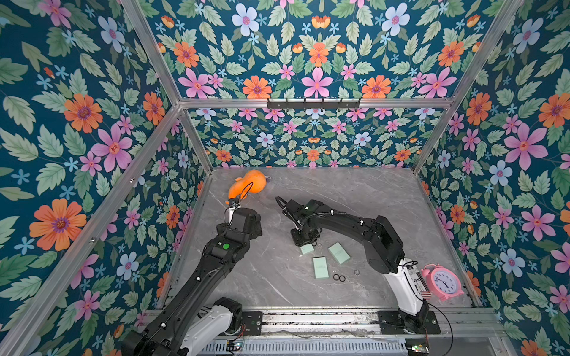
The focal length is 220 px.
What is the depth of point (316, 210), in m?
0.675
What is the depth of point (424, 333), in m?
0.729
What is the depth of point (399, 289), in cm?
60.1
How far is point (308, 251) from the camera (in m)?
0.895
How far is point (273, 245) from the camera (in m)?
0.943
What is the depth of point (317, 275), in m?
0.839
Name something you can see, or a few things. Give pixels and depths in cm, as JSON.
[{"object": "mint green box lid", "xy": [320, 268], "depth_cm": 85.6}, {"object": "aluminium base rail", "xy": [351, 325], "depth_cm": 75.3}, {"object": "pink alarm clock", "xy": [443, 282], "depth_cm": 81.6}]
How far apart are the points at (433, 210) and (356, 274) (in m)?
0.566
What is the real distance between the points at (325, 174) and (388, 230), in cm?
68.2
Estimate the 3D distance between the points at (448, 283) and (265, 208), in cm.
81.2
